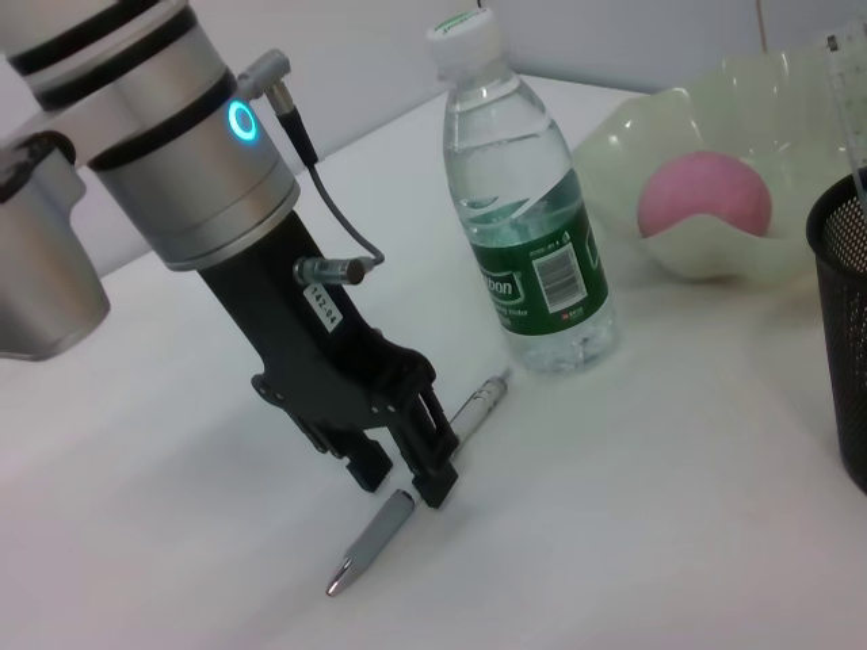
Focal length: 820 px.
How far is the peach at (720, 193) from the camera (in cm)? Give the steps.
Actual size ≈ 6.5 cm
Opposite edges: (641, 195), (769, 193)
Apparent size = √((769 − 641)² + (195 − 193)²) = 128 px
Depth = focal length × actual size / apparent size = 820 × 6.5 / 128 = 41.6 cm
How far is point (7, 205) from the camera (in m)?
0.21
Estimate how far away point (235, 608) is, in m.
0.37
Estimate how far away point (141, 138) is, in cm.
25.8
